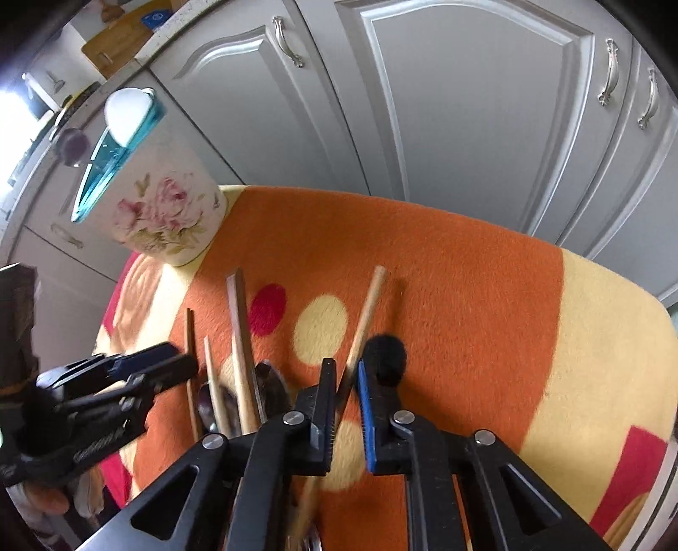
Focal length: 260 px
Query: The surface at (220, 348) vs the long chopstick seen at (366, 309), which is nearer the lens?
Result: long chopstick seen at (366, 309)
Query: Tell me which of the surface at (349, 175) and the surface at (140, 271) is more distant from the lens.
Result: surface at (349, 175)
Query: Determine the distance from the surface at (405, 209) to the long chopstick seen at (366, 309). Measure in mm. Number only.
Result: 73
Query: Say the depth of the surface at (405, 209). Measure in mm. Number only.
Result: 160
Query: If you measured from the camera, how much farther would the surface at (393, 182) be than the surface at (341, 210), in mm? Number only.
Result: 336
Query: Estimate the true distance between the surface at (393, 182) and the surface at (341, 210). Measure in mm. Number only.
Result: 402
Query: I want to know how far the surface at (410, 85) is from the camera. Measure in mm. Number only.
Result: 274
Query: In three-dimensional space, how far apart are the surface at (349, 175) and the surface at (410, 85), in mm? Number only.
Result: 288
